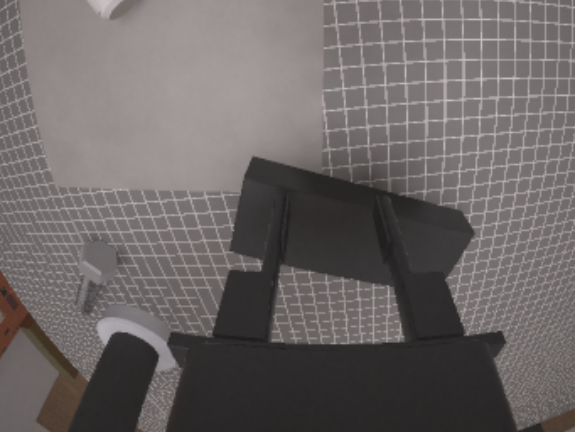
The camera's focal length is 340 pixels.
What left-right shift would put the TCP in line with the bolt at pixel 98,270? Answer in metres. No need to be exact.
left: 0.17
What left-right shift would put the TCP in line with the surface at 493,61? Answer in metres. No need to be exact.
right: 0.10
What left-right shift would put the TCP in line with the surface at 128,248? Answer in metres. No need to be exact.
left: 0.16
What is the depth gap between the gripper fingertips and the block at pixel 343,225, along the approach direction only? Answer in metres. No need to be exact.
0.01
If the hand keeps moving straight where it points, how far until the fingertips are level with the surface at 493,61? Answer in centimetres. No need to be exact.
4
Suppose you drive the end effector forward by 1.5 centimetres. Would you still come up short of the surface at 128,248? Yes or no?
Yes
